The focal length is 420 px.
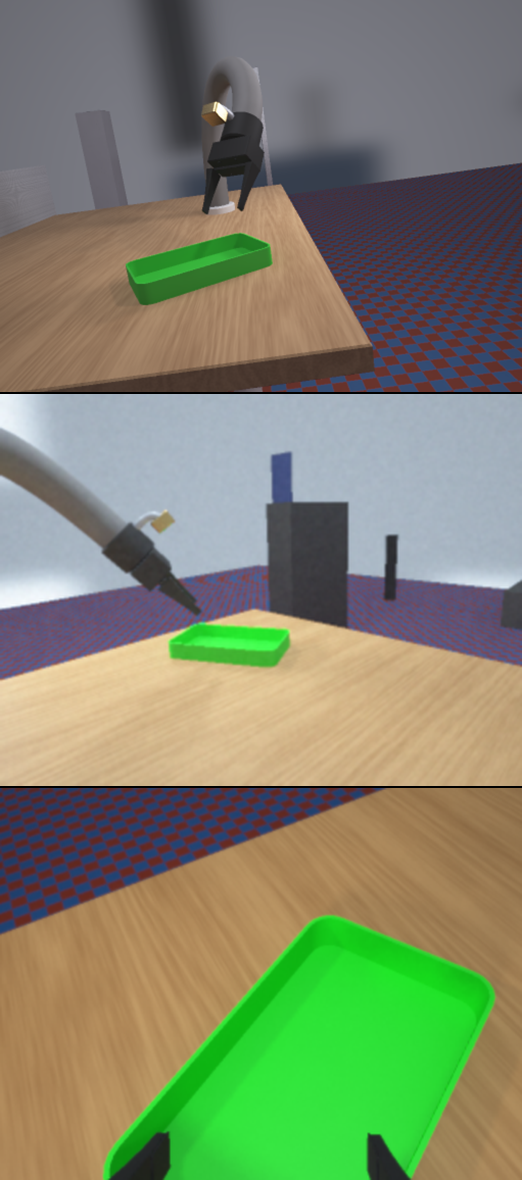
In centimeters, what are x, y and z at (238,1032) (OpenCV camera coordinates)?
(-1.4, 3.0, 26.8)

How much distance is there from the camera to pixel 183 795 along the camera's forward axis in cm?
182.0

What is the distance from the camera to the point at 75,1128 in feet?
0.84

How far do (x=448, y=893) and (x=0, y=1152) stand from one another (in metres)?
0.36

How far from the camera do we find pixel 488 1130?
22.3 centimetres

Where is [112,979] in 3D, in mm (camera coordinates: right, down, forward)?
(-112, -4, 324)

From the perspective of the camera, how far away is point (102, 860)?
1600mm

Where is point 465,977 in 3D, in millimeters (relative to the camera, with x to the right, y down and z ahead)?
(128, -4, 254)

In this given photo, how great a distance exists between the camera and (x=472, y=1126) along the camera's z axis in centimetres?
22.6

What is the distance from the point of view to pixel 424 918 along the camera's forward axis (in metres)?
0.32

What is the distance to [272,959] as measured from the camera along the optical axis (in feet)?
1.04

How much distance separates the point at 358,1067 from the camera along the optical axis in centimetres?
25.2

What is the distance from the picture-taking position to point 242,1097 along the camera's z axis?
251 mm
